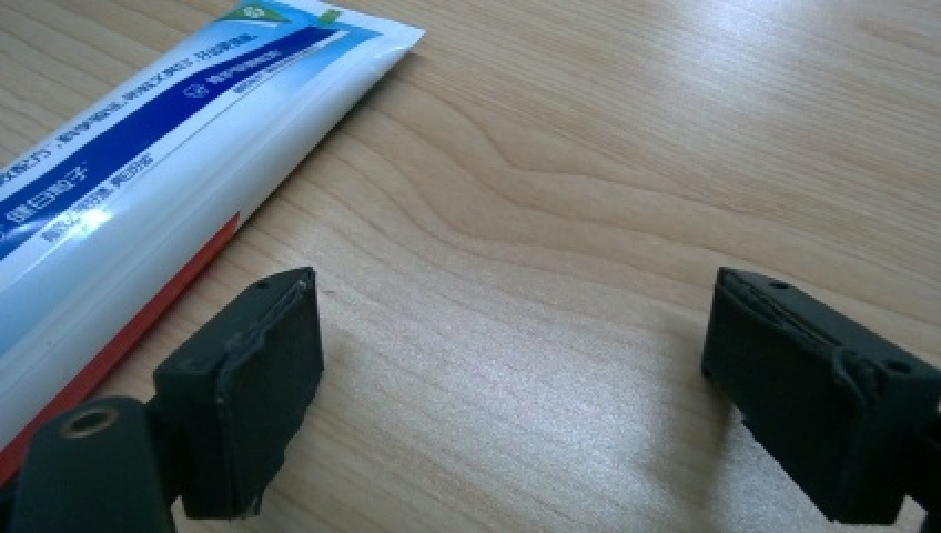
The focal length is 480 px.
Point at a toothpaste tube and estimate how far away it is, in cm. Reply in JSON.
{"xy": [132, 194], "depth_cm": 9.3}
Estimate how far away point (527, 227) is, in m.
0.120
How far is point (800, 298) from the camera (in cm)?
7.5
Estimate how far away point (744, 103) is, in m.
0.139
